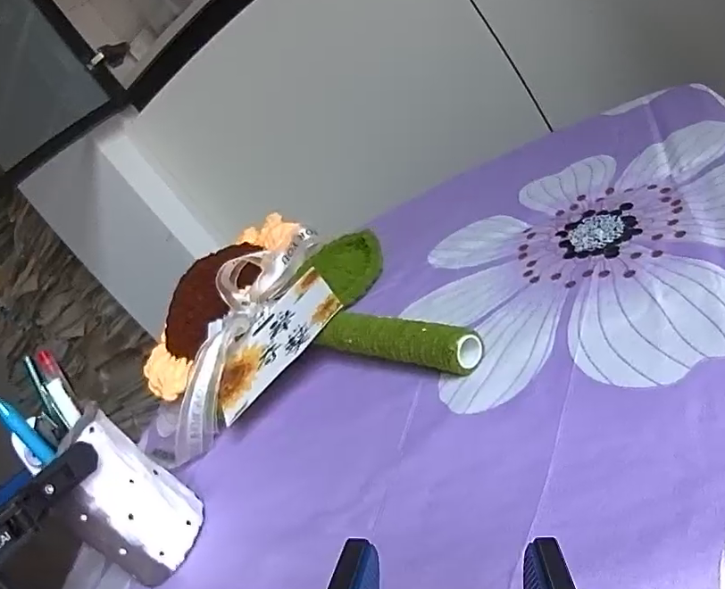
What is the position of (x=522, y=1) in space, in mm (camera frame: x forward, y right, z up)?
(575, 170, 361)

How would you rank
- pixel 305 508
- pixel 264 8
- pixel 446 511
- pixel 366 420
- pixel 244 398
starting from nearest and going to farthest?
pixel 446 511
pixel 305 508
pixel 366 420
pixel 244 398
pixel 264 8

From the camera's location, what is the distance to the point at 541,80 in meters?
0.626

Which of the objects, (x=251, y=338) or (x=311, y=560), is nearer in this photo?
(x=311, y=560)

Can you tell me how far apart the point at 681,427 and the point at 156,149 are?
2.826ft

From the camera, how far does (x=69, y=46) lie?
2.485ft

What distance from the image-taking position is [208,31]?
2.366 ft

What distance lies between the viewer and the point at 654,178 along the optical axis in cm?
29.3

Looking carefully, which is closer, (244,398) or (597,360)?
(597,360)

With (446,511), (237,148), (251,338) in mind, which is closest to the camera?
(446,511)

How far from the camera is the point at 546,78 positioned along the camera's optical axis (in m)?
0.623

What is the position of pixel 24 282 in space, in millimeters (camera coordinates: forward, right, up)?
(1188, -841, 75)

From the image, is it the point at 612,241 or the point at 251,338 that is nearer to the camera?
the point at 612,241

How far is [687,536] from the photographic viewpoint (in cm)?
12.2

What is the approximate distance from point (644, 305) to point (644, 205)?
9.0cm

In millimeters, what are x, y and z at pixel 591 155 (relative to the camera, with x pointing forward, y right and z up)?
(372, 162, 108)

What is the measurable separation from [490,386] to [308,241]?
0.241m

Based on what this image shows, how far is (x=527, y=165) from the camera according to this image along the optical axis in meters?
0.435

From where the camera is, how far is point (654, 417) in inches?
6.52

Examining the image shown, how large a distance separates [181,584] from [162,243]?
2.212 feet

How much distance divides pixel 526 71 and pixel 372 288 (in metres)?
0.393

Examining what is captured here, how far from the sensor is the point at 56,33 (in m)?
0.745

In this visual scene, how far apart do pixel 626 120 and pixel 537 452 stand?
32.1 centimetres
